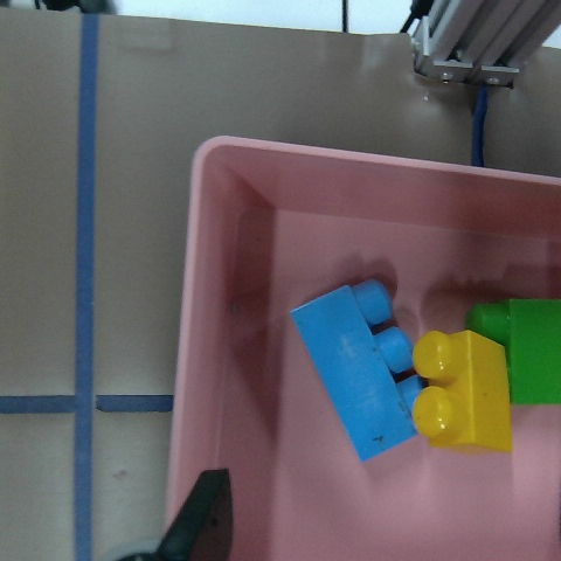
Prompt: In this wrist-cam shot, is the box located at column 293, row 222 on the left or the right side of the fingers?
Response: The answer is left.

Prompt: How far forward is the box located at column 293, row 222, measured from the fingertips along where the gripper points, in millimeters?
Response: The box located at column 293, row 222 is 192 millimeters ahead.

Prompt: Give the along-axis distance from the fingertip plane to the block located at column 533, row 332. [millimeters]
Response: Roughly 170 millimeters ahead of the tips.

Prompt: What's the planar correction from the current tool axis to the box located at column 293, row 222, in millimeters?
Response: It's 55 millimeters left and 74 millimeters up in the gripper's frame.

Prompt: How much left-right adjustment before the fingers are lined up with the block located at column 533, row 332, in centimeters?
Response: 9.2 centimeters right, more or less.

